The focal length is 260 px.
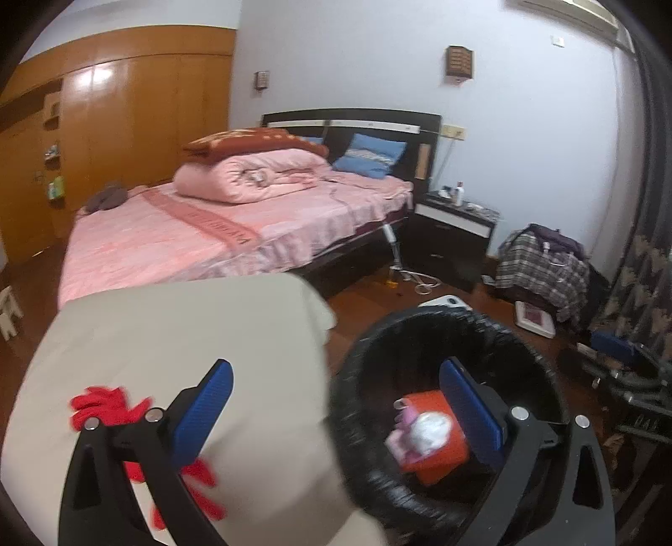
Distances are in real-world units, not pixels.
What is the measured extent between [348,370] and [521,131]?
5.796ft

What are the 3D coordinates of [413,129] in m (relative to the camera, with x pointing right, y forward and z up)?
(0.537, 1.483, 1.082)

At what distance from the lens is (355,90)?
5.370 ft

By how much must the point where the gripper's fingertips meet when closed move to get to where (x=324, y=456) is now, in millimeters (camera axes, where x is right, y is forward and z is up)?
(-12, 84, -134)

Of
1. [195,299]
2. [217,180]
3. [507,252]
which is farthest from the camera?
[507,252]

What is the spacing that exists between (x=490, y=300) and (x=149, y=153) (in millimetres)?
3575

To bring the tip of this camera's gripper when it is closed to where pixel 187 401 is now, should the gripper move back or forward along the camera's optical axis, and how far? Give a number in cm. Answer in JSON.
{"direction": "back", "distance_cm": 6.0}

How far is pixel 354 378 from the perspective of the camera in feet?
0.89

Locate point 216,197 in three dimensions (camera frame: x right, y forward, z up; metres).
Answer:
(-0.543, 1.026, 0.403)

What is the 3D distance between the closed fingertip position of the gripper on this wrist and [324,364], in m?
0.21

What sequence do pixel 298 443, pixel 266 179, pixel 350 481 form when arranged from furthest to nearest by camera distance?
pixel 266 179 → pixel 298 443 → pixel 350 481

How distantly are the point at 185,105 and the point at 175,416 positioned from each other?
11.557 ft

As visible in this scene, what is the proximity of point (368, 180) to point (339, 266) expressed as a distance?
673 mm

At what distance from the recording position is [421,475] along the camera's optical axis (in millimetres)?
277

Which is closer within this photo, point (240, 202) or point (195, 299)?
point (195, 299)

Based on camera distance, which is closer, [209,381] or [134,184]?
[209,381]

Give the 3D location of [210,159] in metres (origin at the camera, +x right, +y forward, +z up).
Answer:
(-0.537, 0.911, 0.543)

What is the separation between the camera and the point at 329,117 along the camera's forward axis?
72.33 inches

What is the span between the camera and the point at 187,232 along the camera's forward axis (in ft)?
2.59

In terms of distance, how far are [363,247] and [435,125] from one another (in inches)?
40.39

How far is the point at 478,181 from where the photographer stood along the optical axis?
55.46 inches

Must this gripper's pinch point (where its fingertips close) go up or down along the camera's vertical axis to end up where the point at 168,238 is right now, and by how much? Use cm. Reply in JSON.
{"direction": "up", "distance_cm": 20.1}

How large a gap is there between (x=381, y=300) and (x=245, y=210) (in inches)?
30.79

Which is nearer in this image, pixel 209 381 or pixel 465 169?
pixel 209 381

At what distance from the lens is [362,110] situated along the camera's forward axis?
5.431ft

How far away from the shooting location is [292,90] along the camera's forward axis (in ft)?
6.46

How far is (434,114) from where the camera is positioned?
1368 millimetres
